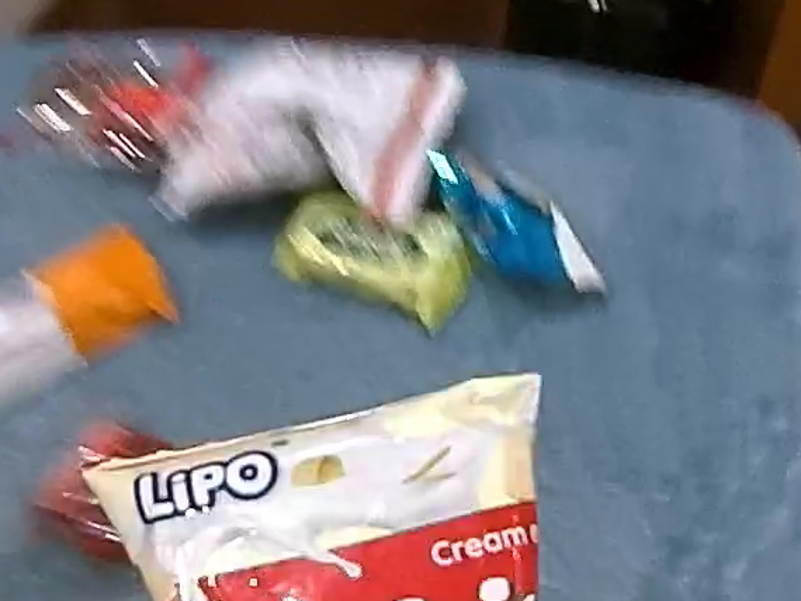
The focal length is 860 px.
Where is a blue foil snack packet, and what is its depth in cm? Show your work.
Position in the image: (510, 223)
Opposite edges: (436, 184), (604, 283)
Size in pixels = √((604 − 436)² + (283 − 184)²) = 195 px
True size ≈ 7.5 cm
Distance from the camera = focal length × true size ÷ size in pixels = 860 × 7.5 ÷ 195 = 33.1 cm
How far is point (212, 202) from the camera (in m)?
0.360
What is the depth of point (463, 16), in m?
1.441
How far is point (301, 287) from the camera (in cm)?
33.4
